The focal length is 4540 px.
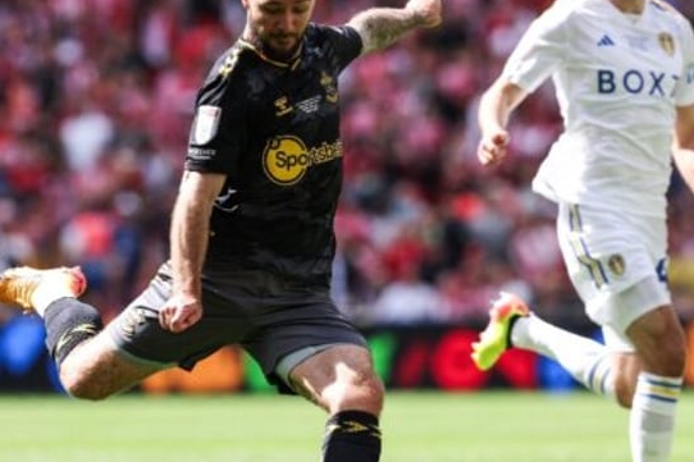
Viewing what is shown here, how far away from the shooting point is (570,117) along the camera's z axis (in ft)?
66.7

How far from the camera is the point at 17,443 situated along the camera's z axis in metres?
35.2

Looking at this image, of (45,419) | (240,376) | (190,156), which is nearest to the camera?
(190,156)

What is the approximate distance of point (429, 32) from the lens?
181 feet

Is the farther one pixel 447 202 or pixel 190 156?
pixel 447 202

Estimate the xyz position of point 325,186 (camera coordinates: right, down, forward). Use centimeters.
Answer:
(-8, -16, 1658)

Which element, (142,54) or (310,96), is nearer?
(310,96)

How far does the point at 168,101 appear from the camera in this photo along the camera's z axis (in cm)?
5437

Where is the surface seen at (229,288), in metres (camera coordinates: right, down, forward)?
(-0.43, 0.21, 16.72)

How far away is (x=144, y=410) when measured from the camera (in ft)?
150

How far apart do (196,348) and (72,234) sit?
33.1m

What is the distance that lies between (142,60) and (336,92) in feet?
131

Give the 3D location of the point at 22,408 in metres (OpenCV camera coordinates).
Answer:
(-3.29, 1.80, 46.01)

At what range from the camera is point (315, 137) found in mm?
16360

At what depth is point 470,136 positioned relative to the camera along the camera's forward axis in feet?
176

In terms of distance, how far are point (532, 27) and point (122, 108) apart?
33.8 m

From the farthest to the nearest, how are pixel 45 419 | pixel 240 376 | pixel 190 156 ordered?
pixel 240 376
pixel 45 419
pixel 190 156

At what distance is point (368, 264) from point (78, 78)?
590cm

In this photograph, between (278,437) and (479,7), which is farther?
(479,7)

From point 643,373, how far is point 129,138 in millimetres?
33327

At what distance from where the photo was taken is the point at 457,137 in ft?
176

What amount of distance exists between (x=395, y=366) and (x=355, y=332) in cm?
3349

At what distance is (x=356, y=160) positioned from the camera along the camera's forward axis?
5310 centimetres
